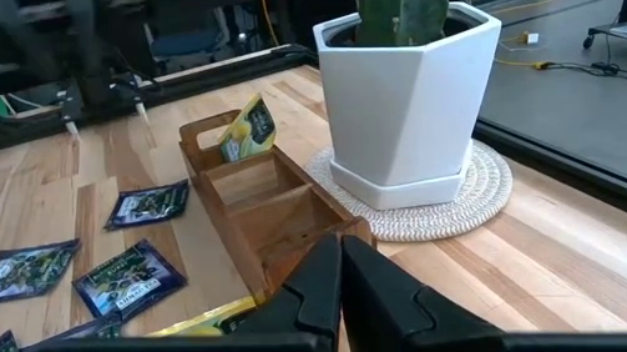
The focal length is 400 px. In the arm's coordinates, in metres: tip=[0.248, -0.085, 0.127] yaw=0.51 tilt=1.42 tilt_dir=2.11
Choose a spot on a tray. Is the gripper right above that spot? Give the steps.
Tray: pixel (263, 202)
Where the gripper would land: below the image
Gap right in the image ~ -0.058 m
Gap up in the image ~ 0.167 m
Image right, in the arm's axes = (cos(yaw), sin(yaw)) = (cos(0.51), sin(0.51)) = (0.873, 0.488)
Image up, in the arm's axes = (-sin(yaw), cos(yaw)) = (-0.488, 0.873)
Move = gap right * image right + gap up * image up = -0.058 * (0.873, 0.488) + 0.167 * (-0.488, 0.873) = (-0.132, 0.117) m
Goal = tip + move = (0.248, -0.085) + (-0.132, 0.117) = (0.116, 0.032) m
Length of the move = sqrt((-0.132)**2 + 0.117**2) = 0.176 m
Lined up (within 0.02 m)? 0.176 >= 0.02, so no
